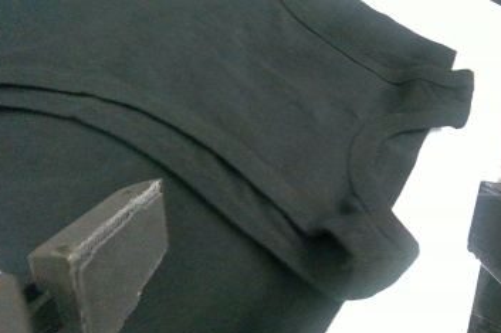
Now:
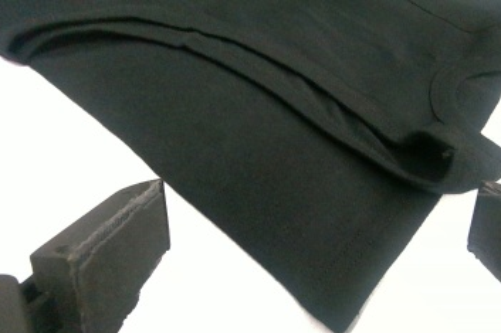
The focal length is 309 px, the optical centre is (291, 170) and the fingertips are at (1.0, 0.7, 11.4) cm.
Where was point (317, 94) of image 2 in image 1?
[227, 171]
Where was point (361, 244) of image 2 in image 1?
out of view
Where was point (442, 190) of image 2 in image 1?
[344, 297]
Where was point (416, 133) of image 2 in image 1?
[322, 230]
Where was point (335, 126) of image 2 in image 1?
[244, 212]
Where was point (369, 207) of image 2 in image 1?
[274, 312]
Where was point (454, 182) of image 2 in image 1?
[356, 290]
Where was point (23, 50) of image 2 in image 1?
out of view
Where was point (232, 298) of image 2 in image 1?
out of view
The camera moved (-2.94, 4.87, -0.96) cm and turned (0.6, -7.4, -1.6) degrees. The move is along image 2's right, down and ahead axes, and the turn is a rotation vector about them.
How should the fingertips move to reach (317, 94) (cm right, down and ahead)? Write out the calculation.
In image 1: (227, 171)
Lens distortion: small
Corrected for the turn = (227, 171) rotated by (-0.6, 7.4, 1.6) degrees = (268, 173)
Parallax in y = 173 − 94 = 79 px
Pixels from centre = 173 − 170 = 3 px
Depth = (focal length × move down − pixels from centre × move ahead) / parallax = (309 × 4.87 − 3 × (-0.96)) / 79 = (1504.83 − (-2.88)) / 79 = 1507.71 / 79 = 19.1 cm
Right of the camera = (x − centre x) × depth / focal length = (317 − 291) × 19.1 / 309 = 1.6 cm
Down from the camera = (y − centre y) × depth / focal length = (94 − 170) × 19.1 / 309 = -4.7 cm
Offset = (right, down, depth) − fingertips = (1.6, -4.7, 19.1) − (1.0, 0.7, 11.4) = (0.6, -5.4, 7.7) cm
Would closing now pinch that exact spot? no
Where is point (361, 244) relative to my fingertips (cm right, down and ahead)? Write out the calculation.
In image 1: out of view, so can't triangulate
Estimated depth ≈ 13.8 cm
Right of the camera = (x − centre x) × depth / focal length = (361 − 291) × 13.8 / 309 = 3.1 cm
Down from the camera = (y − centre y) × depth / focal length = (244 − 170) × 13.8 / 309 = 3.3 cm
Offset = (right, down, depth) − fingertips = (3.1, 3.3, 13.8) − (1.0, 0.7, 11.4) = (2.1, 2.6, 2.4) cm
Would closing now pinch that exact spot? no
